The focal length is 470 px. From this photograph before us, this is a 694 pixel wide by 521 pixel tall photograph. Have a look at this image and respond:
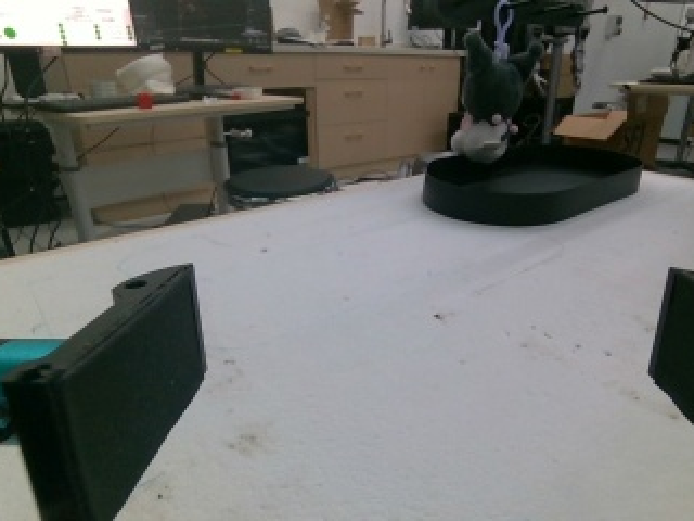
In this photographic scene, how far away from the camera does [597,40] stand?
3.400 meters

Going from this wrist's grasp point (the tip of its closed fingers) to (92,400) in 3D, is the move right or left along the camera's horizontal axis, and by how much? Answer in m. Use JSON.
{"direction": "left", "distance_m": 0.049}

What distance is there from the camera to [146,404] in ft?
0.240

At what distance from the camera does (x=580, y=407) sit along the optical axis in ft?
0.634

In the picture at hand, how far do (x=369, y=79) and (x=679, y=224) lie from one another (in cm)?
275.9

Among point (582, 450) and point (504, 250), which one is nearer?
point (582, 450)

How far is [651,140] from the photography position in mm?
2095

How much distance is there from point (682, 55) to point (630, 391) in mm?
2511

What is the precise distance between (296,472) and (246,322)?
4.44 inches

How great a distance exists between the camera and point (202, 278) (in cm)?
32.1

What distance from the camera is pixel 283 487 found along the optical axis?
0.163m

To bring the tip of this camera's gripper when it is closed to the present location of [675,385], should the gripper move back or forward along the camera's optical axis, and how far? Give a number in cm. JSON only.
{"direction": "back", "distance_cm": 2.7}

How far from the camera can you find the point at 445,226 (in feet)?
1.340

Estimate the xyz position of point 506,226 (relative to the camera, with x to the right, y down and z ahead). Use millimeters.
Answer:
(140, -30, 406)

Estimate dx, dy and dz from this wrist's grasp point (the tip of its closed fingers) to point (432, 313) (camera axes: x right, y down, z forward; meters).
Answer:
(0.032, 0.023, 0.157)

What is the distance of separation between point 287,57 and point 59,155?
1385 mm

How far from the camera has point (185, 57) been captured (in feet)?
6.530

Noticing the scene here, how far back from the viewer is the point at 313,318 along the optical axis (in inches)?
10.64

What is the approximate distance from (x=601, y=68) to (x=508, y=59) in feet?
11.965

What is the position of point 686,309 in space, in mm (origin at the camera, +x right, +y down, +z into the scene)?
(63, 9, 83)

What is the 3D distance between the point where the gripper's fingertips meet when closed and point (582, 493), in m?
0.105

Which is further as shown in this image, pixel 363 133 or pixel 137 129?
pixel 363 133

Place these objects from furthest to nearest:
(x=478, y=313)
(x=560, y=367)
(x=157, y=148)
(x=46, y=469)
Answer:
(x=157, y=148), (x=478, y=313), (x=560, y=367), (x=46, y=469)

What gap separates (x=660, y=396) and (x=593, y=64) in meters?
4.007

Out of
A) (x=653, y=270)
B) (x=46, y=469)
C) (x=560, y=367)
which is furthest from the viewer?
(x=653, y=270)

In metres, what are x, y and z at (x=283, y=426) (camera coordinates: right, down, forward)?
(-0.025, 0.067, 0.191)

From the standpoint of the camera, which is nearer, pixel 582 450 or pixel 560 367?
pixel 582 450
